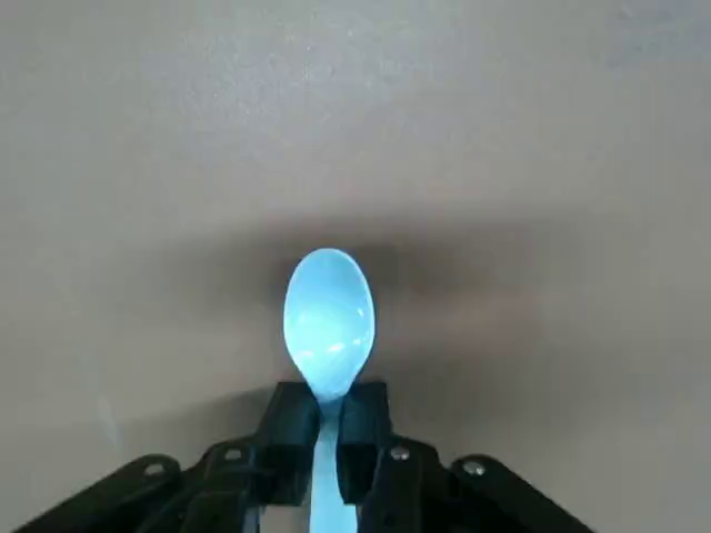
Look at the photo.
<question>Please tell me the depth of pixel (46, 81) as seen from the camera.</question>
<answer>~0.14 m</answer>
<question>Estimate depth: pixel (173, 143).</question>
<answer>~0.14 m</answer>
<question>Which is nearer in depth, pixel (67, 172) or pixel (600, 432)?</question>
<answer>pixel (67, 172)</answer>
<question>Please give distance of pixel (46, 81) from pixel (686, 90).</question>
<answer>~0.21 m</answer>
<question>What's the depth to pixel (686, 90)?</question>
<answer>~0.14 m</answer>
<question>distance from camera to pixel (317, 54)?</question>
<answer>~0.14 m</answer>
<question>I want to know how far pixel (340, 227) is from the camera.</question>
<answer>~0.15 m</answer>
